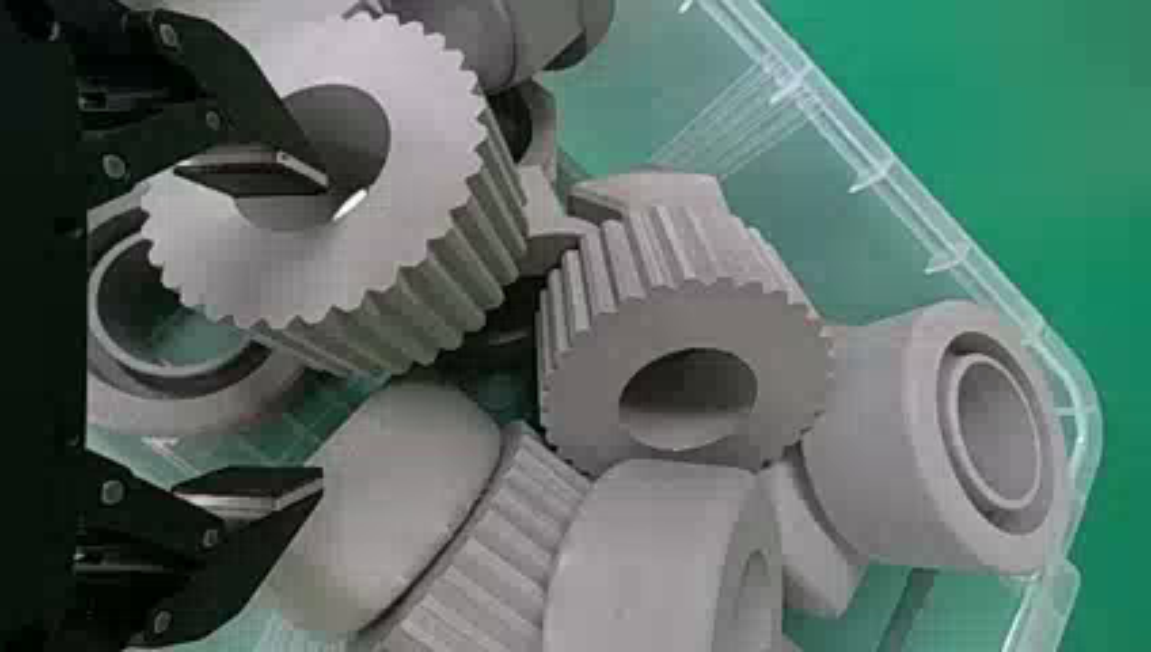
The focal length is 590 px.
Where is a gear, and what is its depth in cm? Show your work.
Location: (362, 292)
Endpoints: (255, 336), (460, 69)
Span in pixels = √((460 − 255)² + (336 − 69)²) = 337 px
Real span ≈ 9.2 cm
Distance from the camera = focal length × real span ÷ span in pixels = 590 × 9.2 ÷ 337 = 16.1 cm
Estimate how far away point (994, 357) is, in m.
0.230
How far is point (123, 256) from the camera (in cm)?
20.9
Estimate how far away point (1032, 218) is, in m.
0.468
